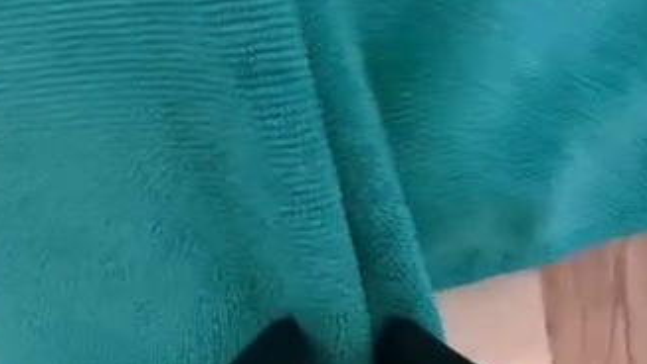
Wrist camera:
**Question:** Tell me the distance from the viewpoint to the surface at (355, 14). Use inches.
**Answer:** about 4.5 inches

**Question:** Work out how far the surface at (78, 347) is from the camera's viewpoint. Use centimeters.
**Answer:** about 12.7 centimeters

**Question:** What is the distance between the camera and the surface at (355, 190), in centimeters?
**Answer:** about 11.3 centimeters

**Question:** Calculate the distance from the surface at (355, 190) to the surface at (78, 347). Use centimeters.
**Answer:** about 6.6 centimeters

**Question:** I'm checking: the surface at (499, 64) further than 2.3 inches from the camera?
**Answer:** yes

